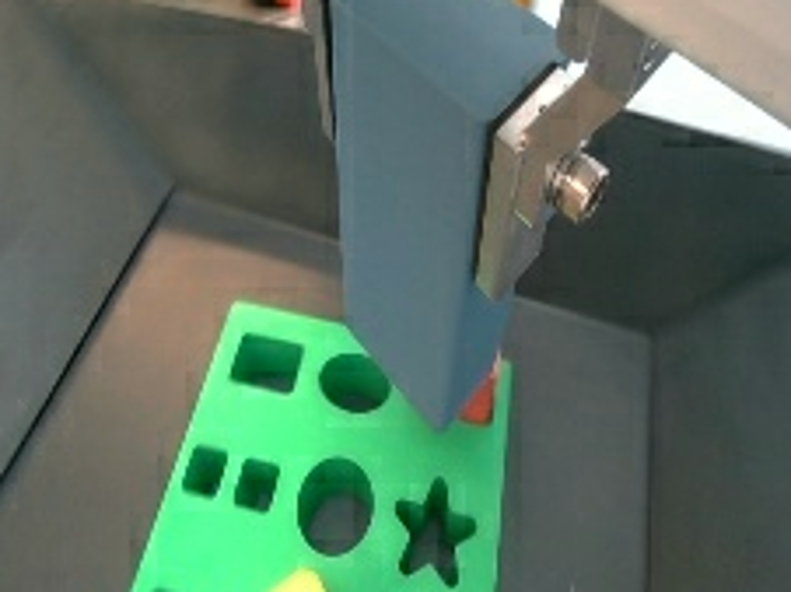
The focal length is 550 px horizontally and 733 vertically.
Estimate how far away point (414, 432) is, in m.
0.398
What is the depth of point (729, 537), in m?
0.362
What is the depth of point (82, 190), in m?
0.515
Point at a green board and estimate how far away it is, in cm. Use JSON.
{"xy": [295, 453], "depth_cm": 39.2}
